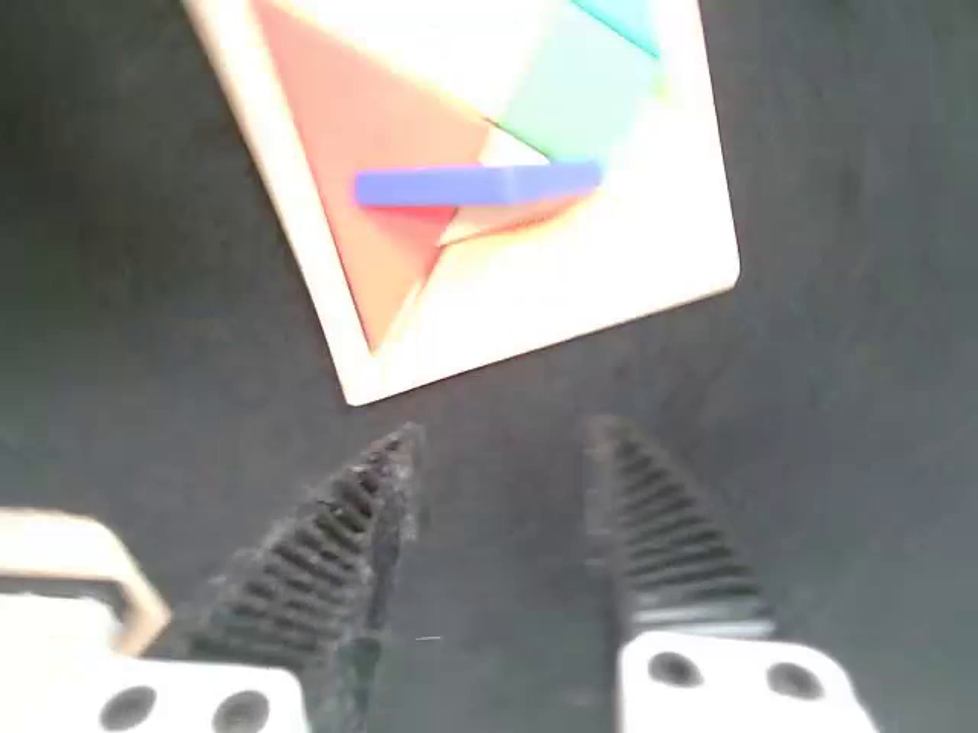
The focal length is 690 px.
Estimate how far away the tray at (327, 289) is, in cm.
18.9
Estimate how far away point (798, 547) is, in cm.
25.0
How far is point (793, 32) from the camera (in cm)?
20.0
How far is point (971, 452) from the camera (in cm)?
25.6
